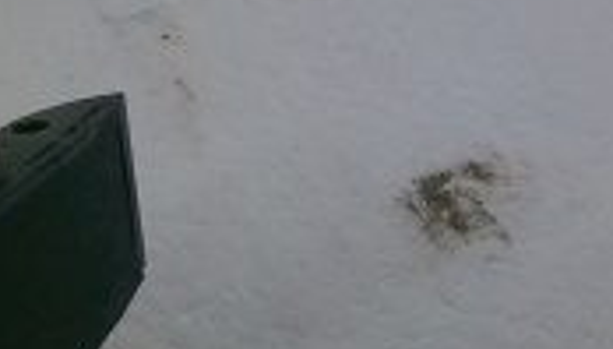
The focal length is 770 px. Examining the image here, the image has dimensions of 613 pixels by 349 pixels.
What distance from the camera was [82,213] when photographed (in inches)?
3.47

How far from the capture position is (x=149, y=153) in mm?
161

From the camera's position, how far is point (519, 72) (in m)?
0.176

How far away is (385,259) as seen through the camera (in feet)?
0.497

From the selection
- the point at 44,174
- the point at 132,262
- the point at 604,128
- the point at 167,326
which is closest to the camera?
the point at 44,174

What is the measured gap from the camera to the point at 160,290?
146 mm

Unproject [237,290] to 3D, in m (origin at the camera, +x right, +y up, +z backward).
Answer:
(-0.012, -0.021, -0.147)

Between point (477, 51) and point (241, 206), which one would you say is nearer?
point (241, 206)

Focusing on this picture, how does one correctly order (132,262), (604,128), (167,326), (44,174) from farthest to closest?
1. (604,128)
2. (167,326)
3. (132,262)
4. (44,174)

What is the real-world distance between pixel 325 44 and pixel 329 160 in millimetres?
32

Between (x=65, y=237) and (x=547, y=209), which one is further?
(x=547, y=209)

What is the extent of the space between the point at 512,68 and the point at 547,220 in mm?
40

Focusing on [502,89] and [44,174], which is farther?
[502,89]

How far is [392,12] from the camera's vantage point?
184 millimetres

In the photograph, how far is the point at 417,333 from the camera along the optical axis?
14.4 centimetres

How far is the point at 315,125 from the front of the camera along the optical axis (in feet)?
0.546

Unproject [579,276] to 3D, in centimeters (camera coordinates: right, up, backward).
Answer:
(5.5, -2.1, -15.1)

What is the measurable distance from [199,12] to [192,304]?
70mm

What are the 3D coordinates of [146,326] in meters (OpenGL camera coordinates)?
(-0.027, -0.026, -0.143)

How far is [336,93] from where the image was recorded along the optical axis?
0.170 m

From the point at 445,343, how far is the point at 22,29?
0.368 feet

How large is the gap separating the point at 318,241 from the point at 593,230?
0.189 feet

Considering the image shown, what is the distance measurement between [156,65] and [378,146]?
52 mm
